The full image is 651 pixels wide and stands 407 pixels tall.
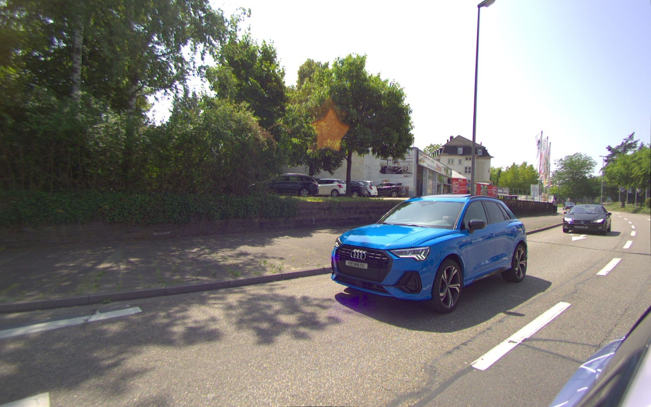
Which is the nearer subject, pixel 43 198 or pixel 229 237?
pixel 43 198

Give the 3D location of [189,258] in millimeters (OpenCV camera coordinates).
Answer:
(-2933, 1261, 7475)

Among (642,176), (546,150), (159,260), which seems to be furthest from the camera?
(642,176)

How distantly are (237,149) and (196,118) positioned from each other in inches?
83.5

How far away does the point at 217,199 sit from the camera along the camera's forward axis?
37.7ft

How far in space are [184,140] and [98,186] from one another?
270 cm

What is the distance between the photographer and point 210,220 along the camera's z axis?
1135 centimetres

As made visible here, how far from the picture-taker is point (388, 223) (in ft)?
17.9

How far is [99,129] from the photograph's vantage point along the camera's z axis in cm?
1019

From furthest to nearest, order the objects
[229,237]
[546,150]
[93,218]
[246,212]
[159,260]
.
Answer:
[546,150], [246,212], [229,237], [93,218], [159,260]

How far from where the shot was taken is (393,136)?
15889 mm

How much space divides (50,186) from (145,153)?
99.0 inches

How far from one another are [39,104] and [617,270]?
47.5 feet

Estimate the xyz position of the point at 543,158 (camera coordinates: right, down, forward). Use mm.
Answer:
(22123, -3962, 33468)

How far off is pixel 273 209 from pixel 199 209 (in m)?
2.80

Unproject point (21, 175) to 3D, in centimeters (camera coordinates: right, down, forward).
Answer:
(-912, -69, 1025)

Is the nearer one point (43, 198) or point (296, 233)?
point (43, 198)

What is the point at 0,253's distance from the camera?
7.67m

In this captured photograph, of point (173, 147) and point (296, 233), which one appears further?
point (296, 233)

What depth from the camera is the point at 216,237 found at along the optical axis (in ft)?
35.1

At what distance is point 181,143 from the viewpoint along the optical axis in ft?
35.0

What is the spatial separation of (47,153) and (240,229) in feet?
19.0

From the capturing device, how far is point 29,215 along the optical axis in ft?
27.6
